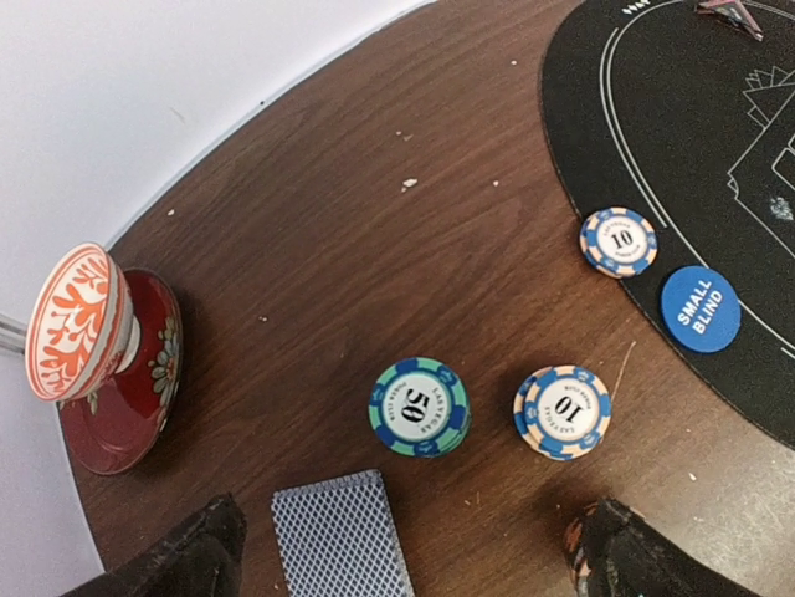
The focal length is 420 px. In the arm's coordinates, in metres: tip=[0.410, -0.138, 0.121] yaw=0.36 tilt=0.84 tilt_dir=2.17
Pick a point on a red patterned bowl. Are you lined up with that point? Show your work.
Red patterned bowl: at (83, 330)
Going straight down, the gripper lands at: (468, 500)
Gap right in the picture: about -0.288 m
Gap up in the picture: about 0.097 m
Picture right, in the arm's axes = (cos(yaw), sin(yaw)) = (cos(0.36), sin(0.36)) = (0.936, 0.352)
Picture up, in the arm's axes = (-sin(yaw), cos(yaw)) = (-0.352, 0.936)
Move = gap right * picture right + gap up * picture up = -0.288 * (0.936, 0.352) + 0.097 * (-0.352, 0.936) = (-0.304, -0.011) m
Target = tip + move = (0.410, -0.138) + (-0.304, -0.011) = (0.106, -0.149) m
Length of the move = sqrt((-0.304)^2 + (-0.011)^2) = 0.304 m
Lined up (within 0.02 m)? 0.304 >= 0.02, so no
